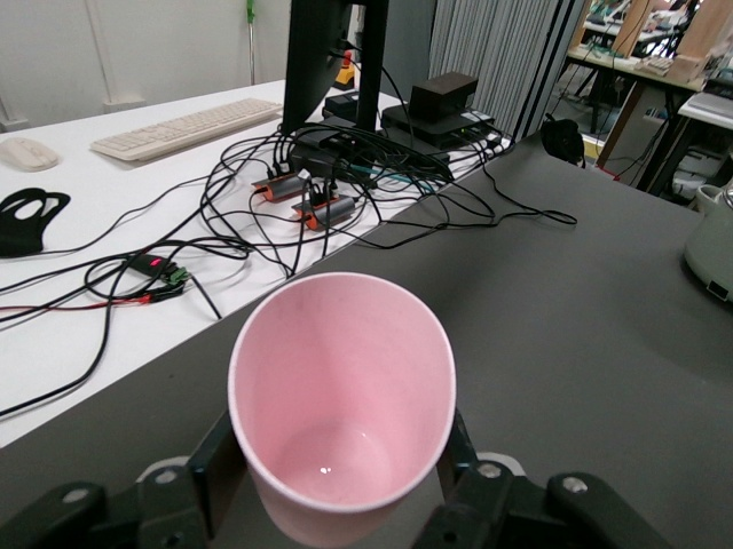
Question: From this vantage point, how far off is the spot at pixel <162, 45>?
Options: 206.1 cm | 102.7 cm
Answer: 206.1 cm

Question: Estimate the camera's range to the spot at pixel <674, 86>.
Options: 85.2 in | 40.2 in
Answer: 85.2 in

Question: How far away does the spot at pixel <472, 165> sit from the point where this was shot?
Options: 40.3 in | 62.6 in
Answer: 40.3 in

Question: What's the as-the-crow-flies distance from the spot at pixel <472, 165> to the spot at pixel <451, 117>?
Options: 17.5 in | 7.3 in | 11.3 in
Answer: 7.3 in

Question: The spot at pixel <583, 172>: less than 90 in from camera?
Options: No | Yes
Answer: Yes

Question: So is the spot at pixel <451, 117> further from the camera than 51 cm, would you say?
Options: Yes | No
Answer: Yes

